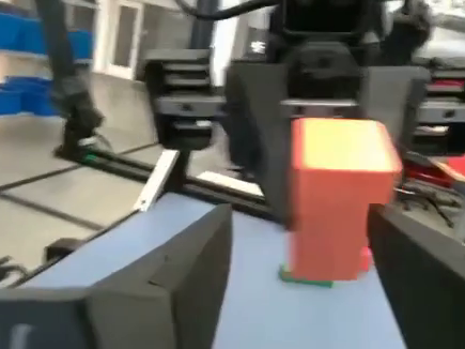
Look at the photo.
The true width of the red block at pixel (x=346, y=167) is 3.3 cm.
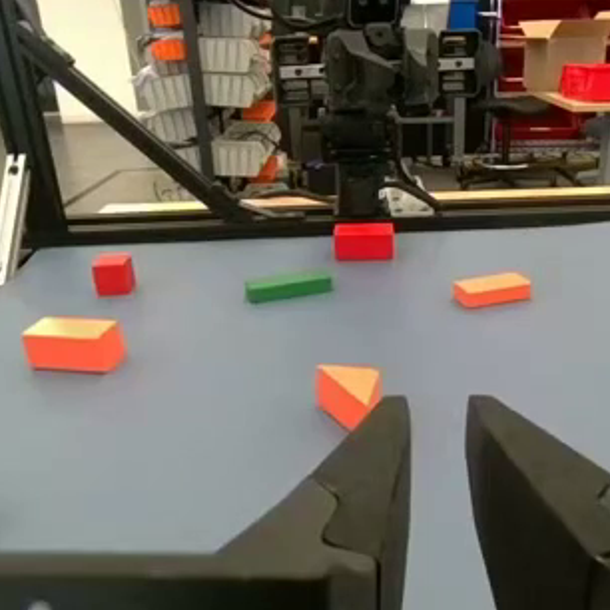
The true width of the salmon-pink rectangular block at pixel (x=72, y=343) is 3.6 cm.
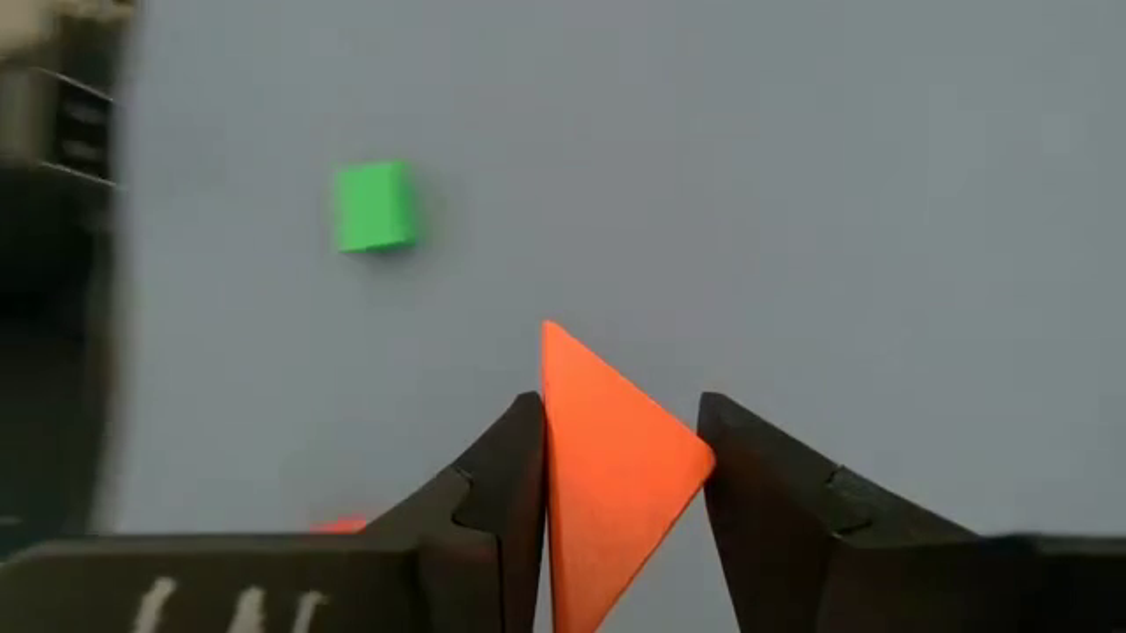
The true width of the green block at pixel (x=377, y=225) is 3.4 cm.
